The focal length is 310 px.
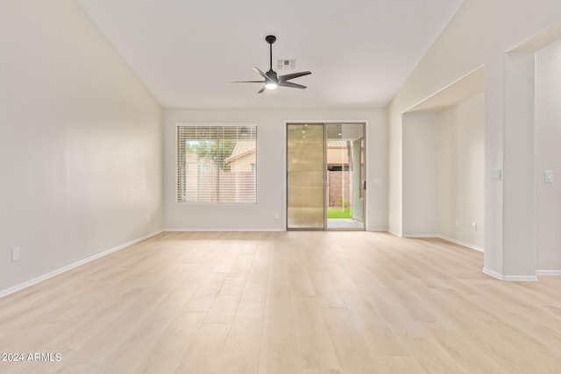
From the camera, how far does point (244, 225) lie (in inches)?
274

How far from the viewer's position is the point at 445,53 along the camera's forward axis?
14.6 ft

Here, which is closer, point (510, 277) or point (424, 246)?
point (510, 277)

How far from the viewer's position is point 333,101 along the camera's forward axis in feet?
21.6

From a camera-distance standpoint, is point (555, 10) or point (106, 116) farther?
point (106, 116)

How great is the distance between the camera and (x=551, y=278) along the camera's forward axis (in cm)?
336

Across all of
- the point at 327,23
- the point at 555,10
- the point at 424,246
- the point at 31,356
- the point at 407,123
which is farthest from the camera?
the point at 407,123

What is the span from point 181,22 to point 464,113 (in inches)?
189

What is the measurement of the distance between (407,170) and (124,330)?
5472 mm

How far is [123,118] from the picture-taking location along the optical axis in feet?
17.0

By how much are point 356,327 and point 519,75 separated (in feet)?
10.4

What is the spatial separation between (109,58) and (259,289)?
4.24 meters

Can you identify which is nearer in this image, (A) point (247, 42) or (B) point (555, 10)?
(B) point (555, 10)

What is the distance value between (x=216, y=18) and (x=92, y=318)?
394 centimetres

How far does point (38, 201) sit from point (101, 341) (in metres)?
2.16

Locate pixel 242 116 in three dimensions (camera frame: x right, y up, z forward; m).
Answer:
(-0.87, 1.60, 7.01)

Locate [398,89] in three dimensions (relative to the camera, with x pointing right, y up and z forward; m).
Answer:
(2.36, 1.95, 6.16)

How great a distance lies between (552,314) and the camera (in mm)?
2426

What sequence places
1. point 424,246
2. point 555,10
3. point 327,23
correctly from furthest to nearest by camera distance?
1. point 424,246
2. point 327,23
3. point 555,10

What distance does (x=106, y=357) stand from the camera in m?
1.80

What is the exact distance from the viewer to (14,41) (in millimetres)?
3061

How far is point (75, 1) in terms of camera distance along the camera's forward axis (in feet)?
13.1

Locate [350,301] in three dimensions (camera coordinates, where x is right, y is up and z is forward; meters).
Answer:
(0.61, -1.00, 2.69)
